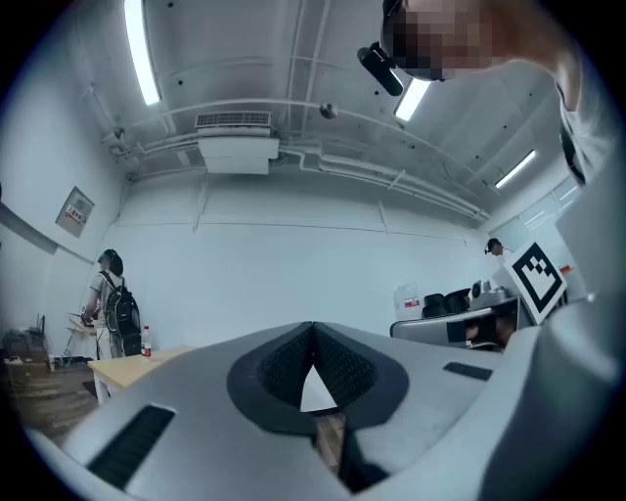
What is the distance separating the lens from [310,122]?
6.153 feet

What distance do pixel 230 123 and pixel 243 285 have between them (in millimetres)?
1760

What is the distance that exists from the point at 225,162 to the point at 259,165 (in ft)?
1.495

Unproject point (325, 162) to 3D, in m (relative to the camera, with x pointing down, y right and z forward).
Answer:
(-1.116, 0.165, 1.729)

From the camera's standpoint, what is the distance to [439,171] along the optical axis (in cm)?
265.7

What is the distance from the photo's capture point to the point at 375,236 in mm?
2040

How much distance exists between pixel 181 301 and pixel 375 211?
2866 mm

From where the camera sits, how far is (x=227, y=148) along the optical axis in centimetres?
141.4

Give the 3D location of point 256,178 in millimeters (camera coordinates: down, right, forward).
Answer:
(-1089, -847, 2047)

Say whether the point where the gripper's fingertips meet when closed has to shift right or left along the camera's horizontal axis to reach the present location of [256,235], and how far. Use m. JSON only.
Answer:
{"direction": "left", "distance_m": 0.668}

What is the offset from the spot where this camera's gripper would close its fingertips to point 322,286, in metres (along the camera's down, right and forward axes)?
(0.350, 0.102, 1.495)

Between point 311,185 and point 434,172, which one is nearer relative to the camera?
point 311,185

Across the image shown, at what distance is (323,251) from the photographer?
1773 mm

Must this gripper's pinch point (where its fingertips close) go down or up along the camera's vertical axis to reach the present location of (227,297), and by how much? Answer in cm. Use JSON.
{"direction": "down", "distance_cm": 43.9}

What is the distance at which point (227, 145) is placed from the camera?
1.380 m

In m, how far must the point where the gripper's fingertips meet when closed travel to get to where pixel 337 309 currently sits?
1.570

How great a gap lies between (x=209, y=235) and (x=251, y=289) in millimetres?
845

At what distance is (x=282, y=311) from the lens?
141.7cm

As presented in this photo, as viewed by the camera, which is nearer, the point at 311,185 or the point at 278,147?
the point at 278,147

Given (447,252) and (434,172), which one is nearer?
(447,252)

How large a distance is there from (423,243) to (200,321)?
335.3 cm

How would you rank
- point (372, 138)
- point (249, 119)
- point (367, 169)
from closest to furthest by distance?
point (249, 119)
point (367, 169)
point (372, 138)

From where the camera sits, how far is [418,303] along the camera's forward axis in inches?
56.94

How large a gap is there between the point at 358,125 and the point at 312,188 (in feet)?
4.475

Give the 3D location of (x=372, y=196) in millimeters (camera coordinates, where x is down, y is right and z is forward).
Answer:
(-941, 1046, 2395)

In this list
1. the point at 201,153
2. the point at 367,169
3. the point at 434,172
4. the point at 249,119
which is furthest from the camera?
the point at 434,172

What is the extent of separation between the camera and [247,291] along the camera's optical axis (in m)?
1.425
